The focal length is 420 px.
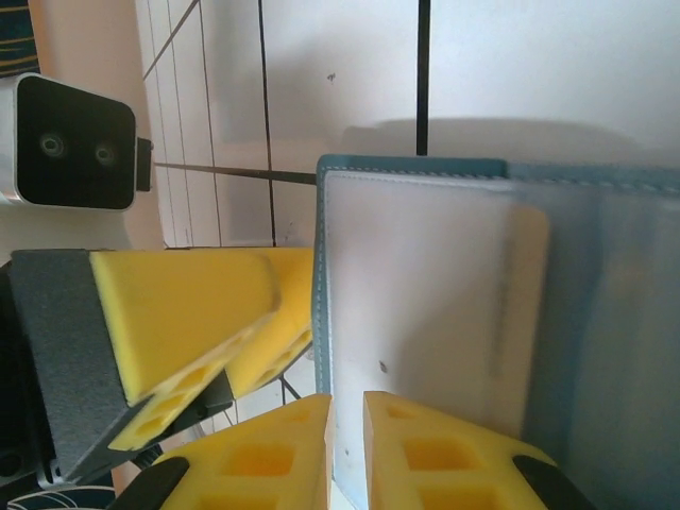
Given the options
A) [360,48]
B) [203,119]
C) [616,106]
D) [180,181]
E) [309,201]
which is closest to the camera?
[616,106]

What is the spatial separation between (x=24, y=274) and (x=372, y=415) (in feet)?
0.303

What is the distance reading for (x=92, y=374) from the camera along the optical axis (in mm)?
93

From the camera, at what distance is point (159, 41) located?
0.374 m

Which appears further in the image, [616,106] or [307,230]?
[307,230]

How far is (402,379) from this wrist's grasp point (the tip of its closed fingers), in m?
0.018

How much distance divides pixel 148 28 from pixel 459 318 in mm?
469

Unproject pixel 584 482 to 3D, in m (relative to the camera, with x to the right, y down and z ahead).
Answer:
(0.042, 0.038, 0.071)

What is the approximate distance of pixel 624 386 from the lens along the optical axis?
0.064 metres

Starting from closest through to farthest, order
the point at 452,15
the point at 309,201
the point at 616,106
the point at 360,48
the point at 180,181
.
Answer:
the point at 616,106
the point at 452,15
the point at 360,48
the point at 309,201
the point at 180,181

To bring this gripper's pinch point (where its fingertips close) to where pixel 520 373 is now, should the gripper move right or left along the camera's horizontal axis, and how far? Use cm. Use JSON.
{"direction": "right", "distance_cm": 3.2}

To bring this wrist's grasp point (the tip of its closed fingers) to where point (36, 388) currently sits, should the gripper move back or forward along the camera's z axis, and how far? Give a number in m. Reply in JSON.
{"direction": "forward", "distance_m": 0.022}

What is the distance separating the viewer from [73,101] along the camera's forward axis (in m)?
0.146

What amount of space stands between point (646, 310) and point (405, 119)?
2.56 inches

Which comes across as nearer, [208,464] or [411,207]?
[208,464]

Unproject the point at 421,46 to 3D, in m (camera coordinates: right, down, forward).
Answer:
(0.018, -0.048, 0.093)

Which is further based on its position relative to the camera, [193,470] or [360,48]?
[360,48]

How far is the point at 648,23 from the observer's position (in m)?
0.056

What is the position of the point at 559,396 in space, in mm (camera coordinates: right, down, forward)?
(39, 24, 74)

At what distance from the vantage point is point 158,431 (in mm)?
112

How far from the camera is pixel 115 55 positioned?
526 millimetres

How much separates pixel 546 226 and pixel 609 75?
0.079 ft

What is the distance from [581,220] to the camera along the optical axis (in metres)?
0.066

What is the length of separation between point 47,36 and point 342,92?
0.554 meters

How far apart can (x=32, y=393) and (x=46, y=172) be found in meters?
0.073

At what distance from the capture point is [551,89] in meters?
0.069

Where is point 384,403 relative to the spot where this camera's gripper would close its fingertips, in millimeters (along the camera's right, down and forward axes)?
(7, -6, -11)
